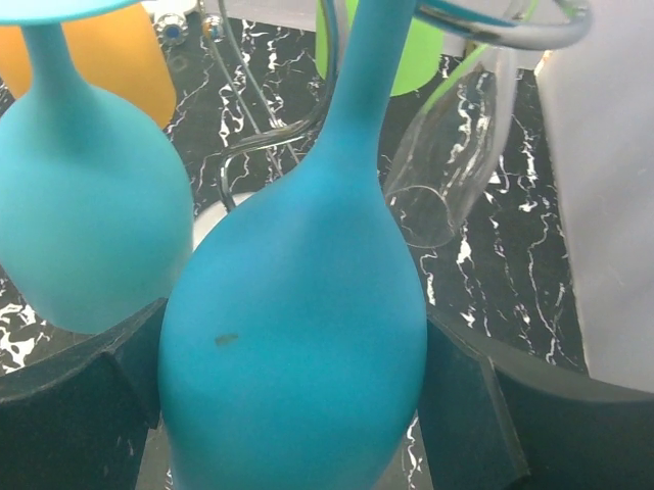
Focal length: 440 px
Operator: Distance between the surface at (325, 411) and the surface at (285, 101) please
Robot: ~47.3 cm
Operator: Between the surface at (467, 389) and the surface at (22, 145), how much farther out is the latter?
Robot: The surface at (22, 145) is farther by 3.3 cm.
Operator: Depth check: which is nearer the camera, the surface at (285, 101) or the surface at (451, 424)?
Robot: The surface at (451, 424) is closer to the camera.
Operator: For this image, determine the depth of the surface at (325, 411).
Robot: Close to 9.4 cm.
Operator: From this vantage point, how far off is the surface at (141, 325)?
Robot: The camera is 10.9 cm from the surface at (141, 325).
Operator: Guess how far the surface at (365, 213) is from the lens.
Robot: It's roughly 9.0 cm from the lens.
